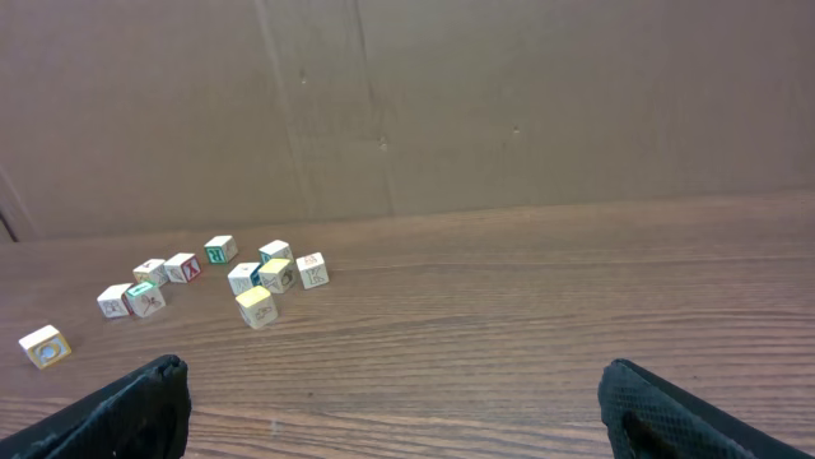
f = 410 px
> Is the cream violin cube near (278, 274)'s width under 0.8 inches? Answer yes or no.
no
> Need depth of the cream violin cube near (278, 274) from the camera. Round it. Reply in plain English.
19 inches or so.
